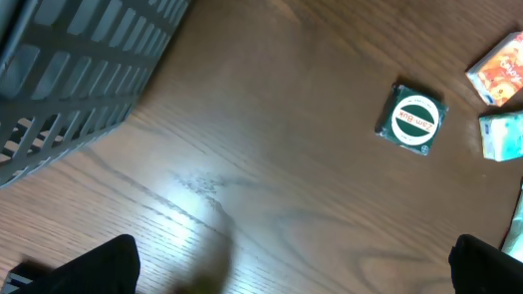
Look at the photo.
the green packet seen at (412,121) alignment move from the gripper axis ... 0.14 meters right and 0.07 meters down.
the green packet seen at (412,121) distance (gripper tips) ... 0.31 meters.
